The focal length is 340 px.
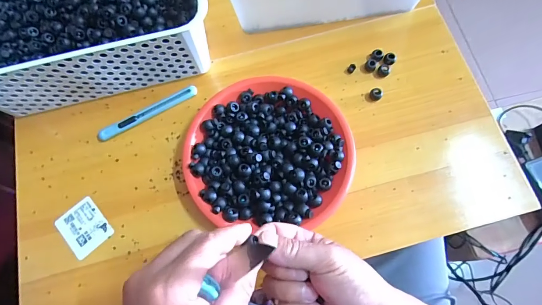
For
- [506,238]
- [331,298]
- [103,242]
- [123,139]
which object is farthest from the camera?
[506,238]

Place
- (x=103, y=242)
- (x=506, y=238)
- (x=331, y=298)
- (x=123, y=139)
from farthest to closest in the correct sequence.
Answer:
(x=506, y=238) → (x=123, y=139) → (x=103, y=242) → (x=331, y=298)

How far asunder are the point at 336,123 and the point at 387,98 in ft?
0.287

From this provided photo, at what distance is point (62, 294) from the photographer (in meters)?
0.379

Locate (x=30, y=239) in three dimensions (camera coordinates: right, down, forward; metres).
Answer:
(-0.286, 0.103, 0.399)

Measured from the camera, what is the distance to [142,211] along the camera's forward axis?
0.405m

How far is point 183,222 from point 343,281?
0.691ft

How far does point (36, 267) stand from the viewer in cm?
38.8

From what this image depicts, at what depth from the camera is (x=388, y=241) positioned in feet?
1.251

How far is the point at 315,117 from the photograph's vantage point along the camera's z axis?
412mm

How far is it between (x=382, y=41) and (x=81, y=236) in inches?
17.86

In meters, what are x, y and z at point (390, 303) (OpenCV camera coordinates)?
(0.096, 0.122, 0.271)

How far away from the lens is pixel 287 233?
30.7 cm

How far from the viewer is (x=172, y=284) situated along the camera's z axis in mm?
213

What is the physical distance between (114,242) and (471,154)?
43.8 cm

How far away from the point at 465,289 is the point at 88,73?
2.994 feet

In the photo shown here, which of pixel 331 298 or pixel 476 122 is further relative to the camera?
pixel 476 122

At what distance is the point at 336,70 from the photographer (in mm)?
455

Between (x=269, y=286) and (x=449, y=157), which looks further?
(x=449, y=157)

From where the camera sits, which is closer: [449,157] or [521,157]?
[449,157]

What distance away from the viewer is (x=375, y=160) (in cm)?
41.2

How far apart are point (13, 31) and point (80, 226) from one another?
267 millimetres

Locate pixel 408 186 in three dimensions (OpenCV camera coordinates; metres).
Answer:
(0.164, 0.040, 0.401)
